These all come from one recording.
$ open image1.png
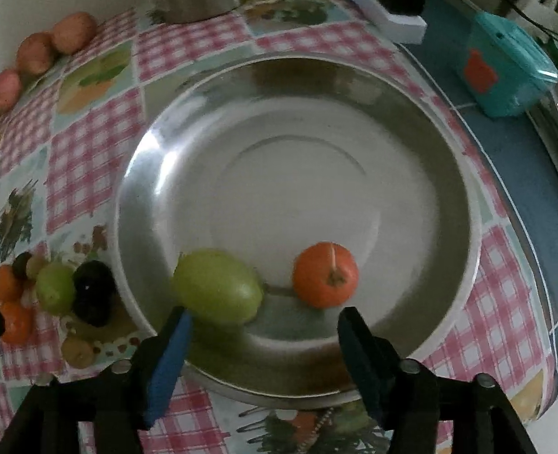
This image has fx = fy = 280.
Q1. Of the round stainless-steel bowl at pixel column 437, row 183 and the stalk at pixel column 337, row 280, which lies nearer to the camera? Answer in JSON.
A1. {"value": "stalk"}

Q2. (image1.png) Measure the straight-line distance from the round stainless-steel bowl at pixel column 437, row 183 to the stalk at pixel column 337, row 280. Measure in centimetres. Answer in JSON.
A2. {"value_cm": 10.0}

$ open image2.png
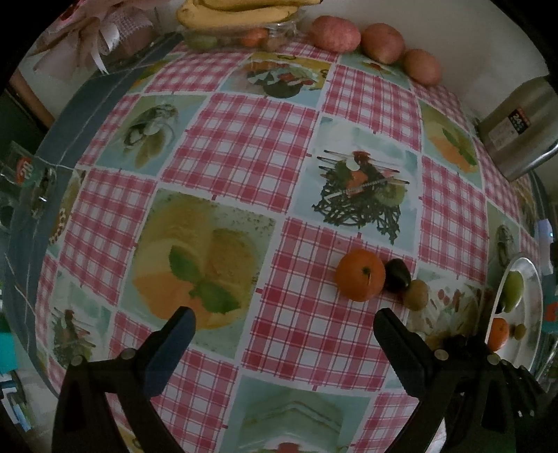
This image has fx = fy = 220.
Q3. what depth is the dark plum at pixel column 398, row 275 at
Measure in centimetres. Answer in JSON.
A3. {"value_cm": 14.4}

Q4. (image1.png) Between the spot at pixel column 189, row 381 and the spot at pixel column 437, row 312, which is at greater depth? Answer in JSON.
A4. {"value": "spot at pixel column 189, row 381"}

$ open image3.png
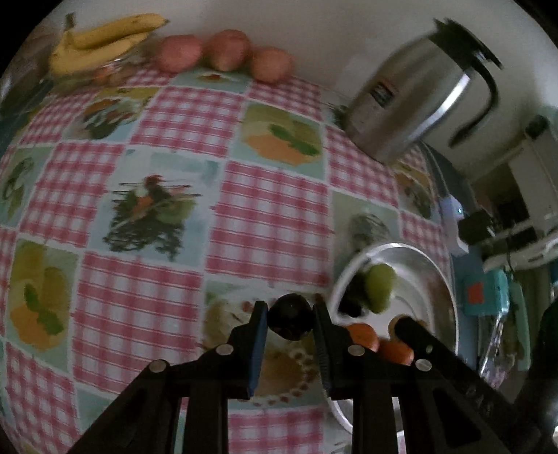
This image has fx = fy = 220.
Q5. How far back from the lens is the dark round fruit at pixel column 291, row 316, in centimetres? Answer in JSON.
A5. {"value_cm": 11.3}

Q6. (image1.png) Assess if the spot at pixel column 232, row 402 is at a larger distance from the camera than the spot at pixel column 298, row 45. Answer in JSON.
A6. {"value": false}

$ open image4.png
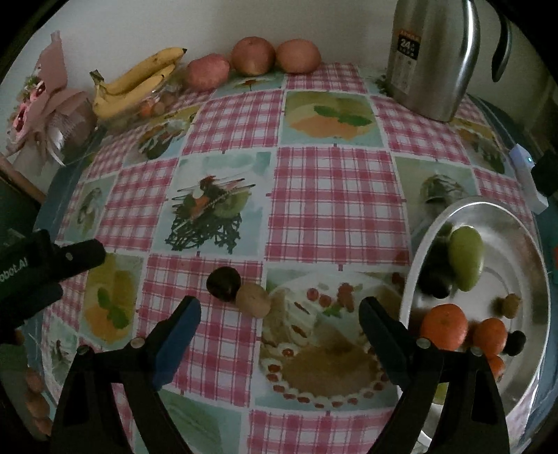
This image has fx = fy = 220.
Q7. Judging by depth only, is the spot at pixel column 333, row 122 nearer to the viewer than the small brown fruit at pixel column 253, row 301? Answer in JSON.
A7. {"value": false}

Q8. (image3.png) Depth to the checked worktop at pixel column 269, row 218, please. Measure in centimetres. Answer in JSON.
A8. {"value_cm": 22.2}

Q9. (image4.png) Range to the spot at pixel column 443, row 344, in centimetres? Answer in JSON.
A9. {"value_cm": 10.2}

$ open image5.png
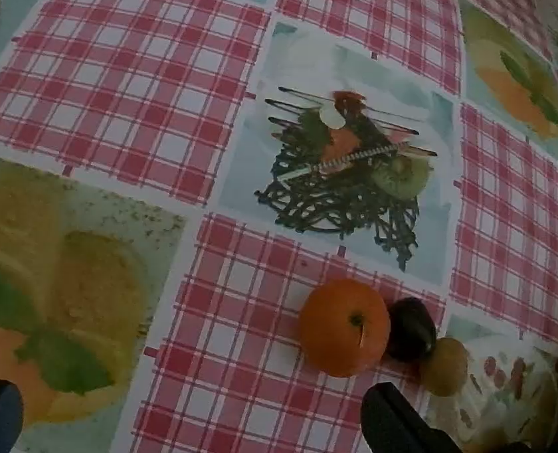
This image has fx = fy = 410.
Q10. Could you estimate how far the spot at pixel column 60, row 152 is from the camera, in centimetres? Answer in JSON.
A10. {"value_cm": 15.6}

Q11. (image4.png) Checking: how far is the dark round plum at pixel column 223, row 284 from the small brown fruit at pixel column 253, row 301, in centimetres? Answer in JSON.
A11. {"value_cm": 2.6}

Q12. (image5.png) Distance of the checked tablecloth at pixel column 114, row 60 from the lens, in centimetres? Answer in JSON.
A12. {"value_cm": 17.5}

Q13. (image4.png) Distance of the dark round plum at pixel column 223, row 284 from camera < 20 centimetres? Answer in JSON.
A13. {"value": true}

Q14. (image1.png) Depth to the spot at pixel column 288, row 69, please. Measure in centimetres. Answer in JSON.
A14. {"value_cm": 18.9}

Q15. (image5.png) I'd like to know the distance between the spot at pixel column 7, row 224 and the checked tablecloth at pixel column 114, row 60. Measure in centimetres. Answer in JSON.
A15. {"value_cm": 9.4}

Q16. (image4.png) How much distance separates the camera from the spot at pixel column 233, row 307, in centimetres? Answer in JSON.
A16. {"value_cm": 16.3}

